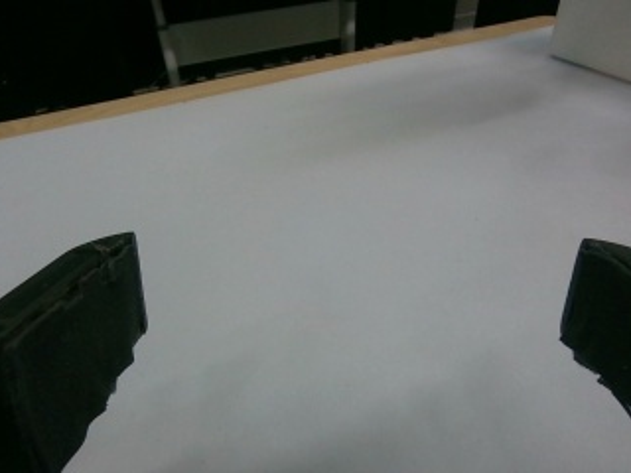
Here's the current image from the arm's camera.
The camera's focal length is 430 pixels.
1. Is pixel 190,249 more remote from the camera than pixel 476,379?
yes
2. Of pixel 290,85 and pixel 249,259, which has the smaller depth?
Pixel 249,259 is the nearer one.
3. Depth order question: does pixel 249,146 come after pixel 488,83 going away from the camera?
no
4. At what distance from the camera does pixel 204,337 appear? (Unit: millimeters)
I'd say 189 mm.
